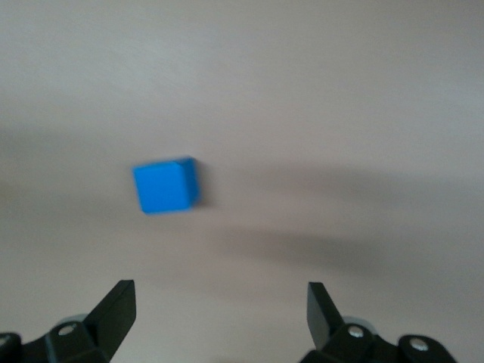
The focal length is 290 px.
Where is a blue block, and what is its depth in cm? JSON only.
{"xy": [167, 186], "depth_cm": 29.1}
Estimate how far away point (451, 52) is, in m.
0.283
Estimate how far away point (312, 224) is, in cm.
33.2
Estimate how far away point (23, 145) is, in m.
0.342
